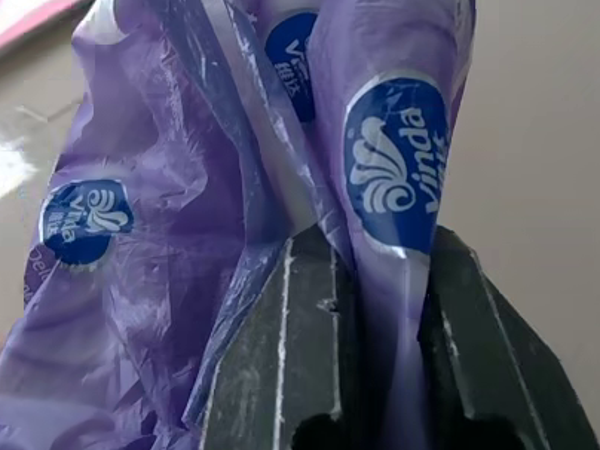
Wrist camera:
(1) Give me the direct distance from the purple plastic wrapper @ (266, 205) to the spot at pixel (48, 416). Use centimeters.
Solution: 6.0 centimeters
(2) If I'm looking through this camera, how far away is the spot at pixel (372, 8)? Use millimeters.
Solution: 82 millimeters
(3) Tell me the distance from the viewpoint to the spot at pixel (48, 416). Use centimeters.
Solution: 11.3 centimeters
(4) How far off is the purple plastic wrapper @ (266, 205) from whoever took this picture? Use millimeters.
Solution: 96 millimeters
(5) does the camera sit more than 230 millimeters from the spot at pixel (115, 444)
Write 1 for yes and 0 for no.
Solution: 0
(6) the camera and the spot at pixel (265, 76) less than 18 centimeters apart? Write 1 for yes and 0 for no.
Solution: 1
